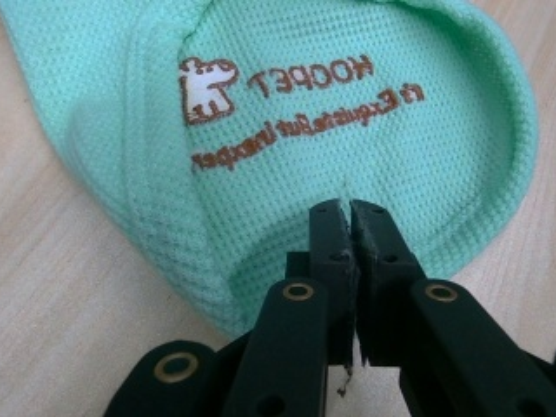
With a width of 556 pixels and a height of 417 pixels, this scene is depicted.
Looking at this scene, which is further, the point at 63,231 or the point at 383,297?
the point at 63,231

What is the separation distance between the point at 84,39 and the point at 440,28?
0.111 metres

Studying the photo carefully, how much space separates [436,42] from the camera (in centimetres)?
12.4

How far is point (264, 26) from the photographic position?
0.113 meters

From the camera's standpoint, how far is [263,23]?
113 millimetres

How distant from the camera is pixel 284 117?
10.3 cm

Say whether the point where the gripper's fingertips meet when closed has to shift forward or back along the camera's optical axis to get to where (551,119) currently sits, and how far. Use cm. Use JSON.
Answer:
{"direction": "forward", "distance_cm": 2.2}

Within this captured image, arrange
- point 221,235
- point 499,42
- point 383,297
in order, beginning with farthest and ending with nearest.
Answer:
1. point 499,42
2. point 221,235
3. point 383,297

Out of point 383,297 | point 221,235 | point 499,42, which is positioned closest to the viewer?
point 383,297

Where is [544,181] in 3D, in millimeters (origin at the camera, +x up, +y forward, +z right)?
(10, 126, 96)

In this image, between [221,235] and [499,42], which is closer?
[221,235]

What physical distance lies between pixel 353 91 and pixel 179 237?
0.065m

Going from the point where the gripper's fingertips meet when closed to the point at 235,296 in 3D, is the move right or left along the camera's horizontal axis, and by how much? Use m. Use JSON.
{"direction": "left", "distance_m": 0.030}

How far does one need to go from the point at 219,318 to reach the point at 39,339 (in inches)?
1.96

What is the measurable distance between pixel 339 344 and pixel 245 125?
0.060 metres

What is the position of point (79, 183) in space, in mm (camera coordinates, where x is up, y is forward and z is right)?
(7, 109, -54)

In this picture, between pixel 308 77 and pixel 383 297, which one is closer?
pixel 383 297

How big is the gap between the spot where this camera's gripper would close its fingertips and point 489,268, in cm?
5.0

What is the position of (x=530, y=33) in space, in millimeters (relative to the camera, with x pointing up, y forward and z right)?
(73, 146, 105)

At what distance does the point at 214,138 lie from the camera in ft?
0.330

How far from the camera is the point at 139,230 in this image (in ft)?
0.295

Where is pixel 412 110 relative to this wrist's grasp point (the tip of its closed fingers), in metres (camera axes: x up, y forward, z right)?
(0.038, 0.000, 0.021)

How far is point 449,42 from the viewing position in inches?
4.90

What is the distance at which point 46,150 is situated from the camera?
0.373 ft

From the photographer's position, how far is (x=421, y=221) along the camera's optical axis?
0.325 feet

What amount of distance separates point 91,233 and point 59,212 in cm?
1.1

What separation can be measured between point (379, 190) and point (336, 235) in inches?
1.03
